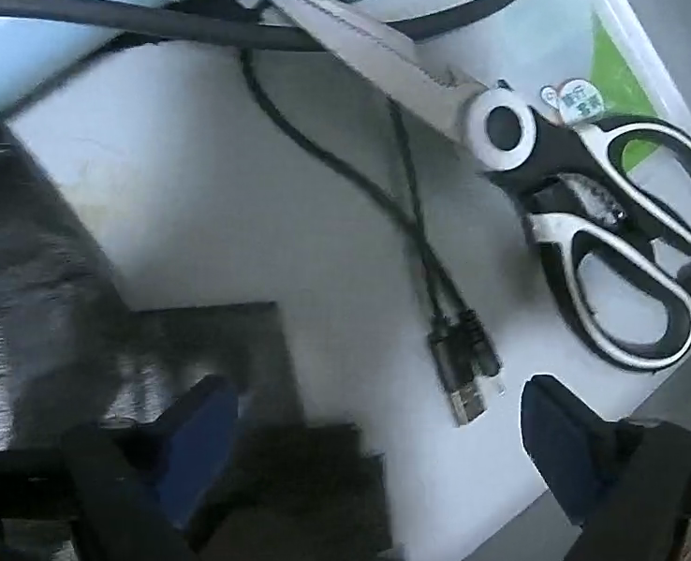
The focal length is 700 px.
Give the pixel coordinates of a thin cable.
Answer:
(431, 287)

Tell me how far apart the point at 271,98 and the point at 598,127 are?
10.4cm

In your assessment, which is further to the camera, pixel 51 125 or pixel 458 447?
pixel 458 447

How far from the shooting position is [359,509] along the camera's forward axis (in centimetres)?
20.8

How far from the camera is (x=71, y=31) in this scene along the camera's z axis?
15.6 centimetres

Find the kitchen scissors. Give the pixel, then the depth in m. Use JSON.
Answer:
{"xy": [582, 193], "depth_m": 0.211}

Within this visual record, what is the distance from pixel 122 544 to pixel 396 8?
0.592 feet

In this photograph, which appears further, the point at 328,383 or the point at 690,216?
the point at 690,216

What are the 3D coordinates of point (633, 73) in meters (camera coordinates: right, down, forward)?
(0.106, -0.076, 0.235)

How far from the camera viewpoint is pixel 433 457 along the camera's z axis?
221mm

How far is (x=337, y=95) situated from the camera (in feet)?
0.689

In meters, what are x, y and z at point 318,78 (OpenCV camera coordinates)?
(-0.009, -0.062, 0.208)

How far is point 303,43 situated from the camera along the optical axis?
0.177 m

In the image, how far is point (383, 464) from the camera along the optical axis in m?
0.216

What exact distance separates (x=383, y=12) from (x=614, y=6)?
0.094m

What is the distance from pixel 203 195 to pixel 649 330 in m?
0.163

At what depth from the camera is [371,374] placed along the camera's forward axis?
0.216 meters

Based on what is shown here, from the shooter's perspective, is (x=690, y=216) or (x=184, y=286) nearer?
(x=184, y=286)

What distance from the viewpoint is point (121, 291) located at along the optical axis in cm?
19.2
